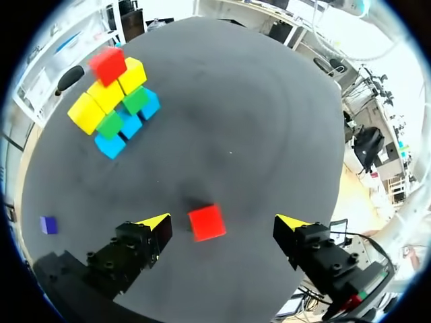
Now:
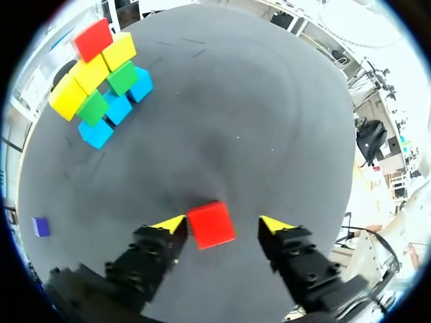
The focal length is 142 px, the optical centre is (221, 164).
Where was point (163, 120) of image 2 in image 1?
[169, 136]
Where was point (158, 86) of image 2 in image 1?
[165, 105]
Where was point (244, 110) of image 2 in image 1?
[237, 127]
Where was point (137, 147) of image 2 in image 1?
[147, 158]
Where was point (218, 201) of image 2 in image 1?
[213, 204]
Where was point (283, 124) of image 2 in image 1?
[273, 138]
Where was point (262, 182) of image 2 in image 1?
[252, 189]
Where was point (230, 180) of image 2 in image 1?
[224, 187]
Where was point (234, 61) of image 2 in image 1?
[231, 80]
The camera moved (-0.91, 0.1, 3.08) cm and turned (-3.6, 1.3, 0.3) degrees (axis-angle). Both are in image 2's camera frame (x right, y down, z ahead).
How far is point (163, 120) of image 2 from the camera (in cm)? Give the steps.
Same point in image 1: (169, 136)
Lens distortion: too large to triangulate
Estimated depth ≈ 14.2 cm
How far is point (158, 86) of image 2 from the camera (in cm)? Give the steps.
Same point in image 1: (165, 105)
Lens distortion: too large to triangulate
Estimated depth ≈ 15.2 cm
